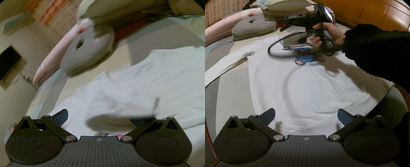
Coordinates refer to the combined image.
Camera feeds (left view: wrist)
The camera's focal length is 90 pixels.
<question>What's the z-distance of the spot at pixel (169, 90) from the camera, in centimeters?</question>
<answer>12.8 cm</answer>
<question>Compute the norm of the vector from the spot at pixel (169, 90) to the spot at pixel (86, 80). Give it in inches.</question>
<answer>10.9 in</answer>
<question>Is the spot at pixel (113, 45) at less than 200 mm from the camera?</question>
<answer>no</answer>
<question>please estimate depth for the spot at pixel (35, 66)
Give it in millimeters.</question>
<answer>1687 mm</answer>
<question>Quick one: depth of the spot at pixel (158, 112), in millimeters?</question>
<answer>123 mm</answer>
